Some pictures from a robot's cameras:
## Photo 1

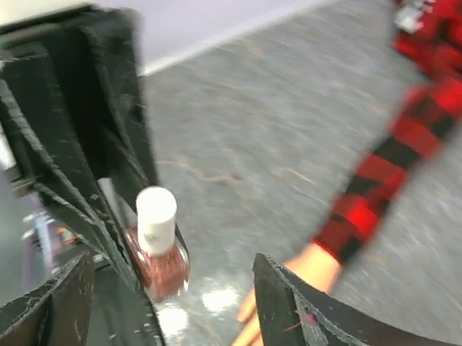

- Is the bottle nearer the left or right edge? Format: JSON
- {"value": "left"}
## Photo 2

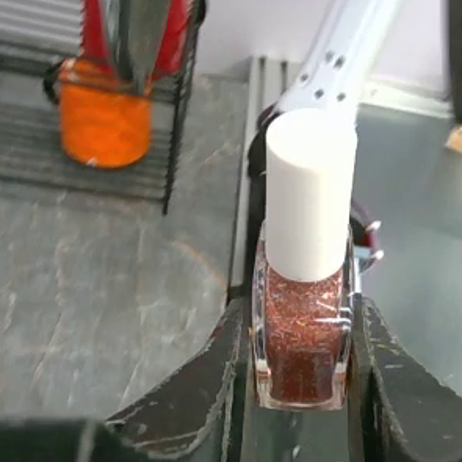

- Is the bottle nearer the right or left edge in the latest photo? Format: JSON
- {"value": "right"}
